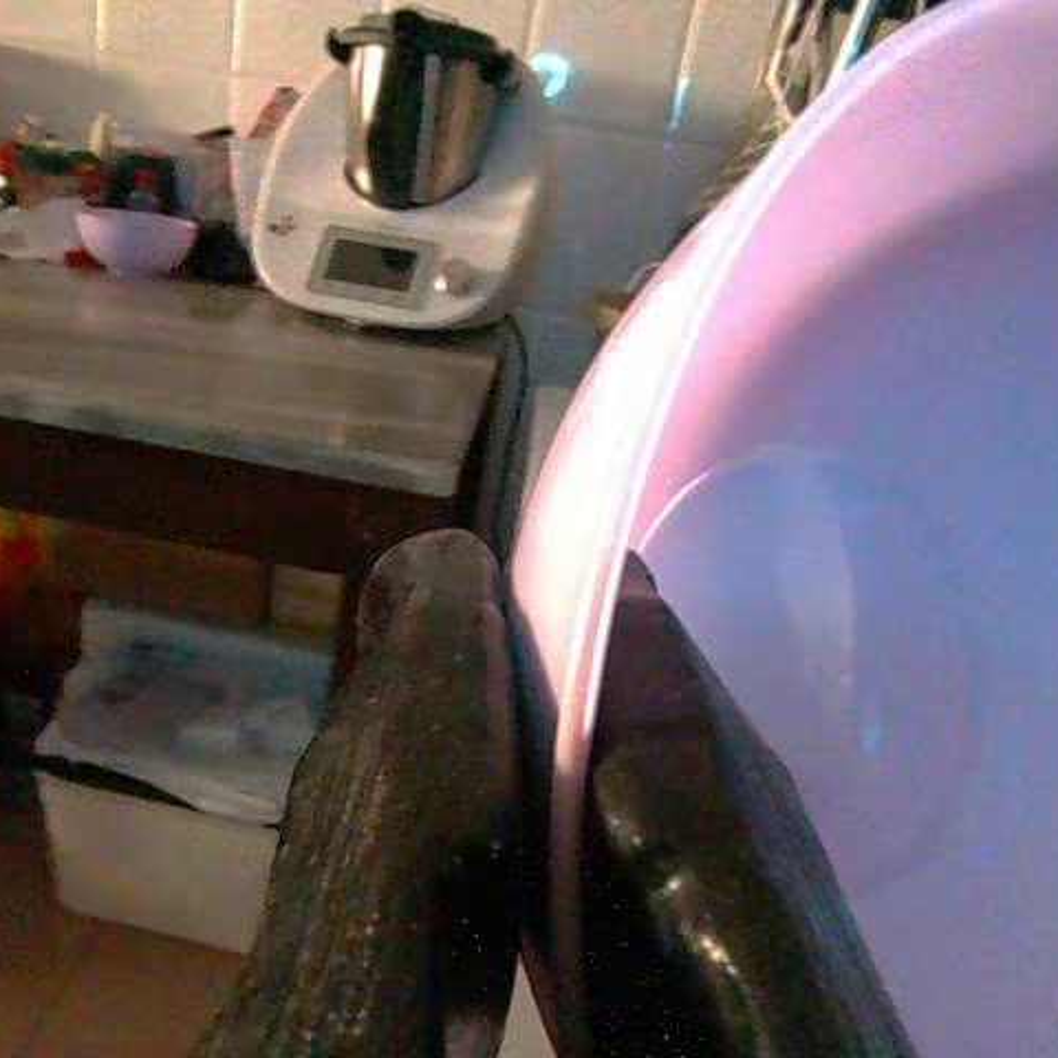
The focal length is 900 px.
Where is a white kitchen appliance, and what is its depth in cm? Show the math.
Location: (428, 263)
Endpoints: (279, 140), (546, 210)
Size in the image = sqrt((546 - 279)^2 + (210 - 140)^2) = 276 px
True size: about 29.7 cm
Depth = focal length * true size / size in the image = 900 * 29.7 / 276 = 96.8 cm
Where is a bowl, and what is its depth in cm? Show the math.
Location: (135, 243)
Endpoints: (82, 238), (187, 250)
Size in the image = sqrt((187 - 82)^2 + (250 - 238)^2) = 106 px
True size: about 11.7 cm
Depth = focal length * true size / size in the image = 900 * 11.7 / 106 = 99.3 cm
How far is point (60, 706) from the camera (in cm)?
100.5
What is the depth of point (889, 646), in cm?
13.1
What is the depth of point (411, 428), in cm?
61.4
